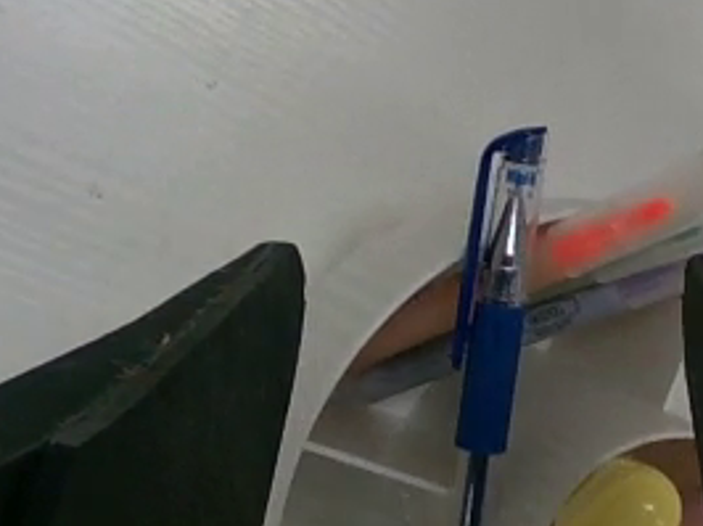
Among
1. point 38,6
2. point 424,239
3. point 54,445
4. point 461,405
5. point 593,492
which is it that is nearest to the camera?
point 54,445

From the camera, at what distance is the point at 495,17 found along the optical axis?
301 millimetres

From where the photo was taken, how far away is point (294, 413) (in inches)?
8.27

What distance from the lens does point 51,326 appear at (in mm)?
285

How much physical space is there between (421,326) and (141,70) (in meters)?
0.116

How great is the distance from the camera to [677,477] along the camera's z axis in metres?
0.198

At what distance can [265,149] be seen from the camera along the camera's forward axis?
0.291 m

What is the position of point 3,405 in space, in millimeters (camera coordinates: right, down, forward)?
(-29, 12, 96)

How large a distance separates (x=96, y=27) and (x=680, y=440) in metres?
0.181

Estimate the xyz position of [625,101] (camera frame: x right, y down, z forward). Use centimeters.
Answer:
(8.5, -5.0, 31.2)

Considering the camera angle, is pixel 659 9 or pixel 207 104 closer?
pixel 207 104

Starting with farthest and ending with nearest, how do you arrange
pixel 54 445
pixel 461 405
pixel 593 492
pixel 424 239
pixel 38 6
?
pixel 424 239, pixel 38 6, pixel 461 405, pixel 593 492, pixel 54 445

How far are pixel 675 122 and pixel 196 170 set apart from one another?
14.8cm

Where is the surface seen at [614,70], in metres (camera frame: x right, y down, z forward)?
(0.081, -0.060, 0.311)

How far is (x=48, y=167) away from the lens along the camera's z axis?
28.1 cm

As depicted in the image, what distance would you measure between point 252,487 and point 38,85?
17.6 centimetres

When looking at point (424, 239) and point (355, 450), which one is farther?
point (424, 239)

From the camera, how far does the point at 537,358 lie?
0.738ft

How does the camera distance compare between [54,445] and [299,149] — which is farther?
[299,149]

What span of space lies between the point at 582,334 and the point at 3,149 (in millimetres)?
154

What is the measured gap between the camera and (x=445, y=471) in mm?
216

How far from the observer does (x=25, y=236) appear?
11.09 inches
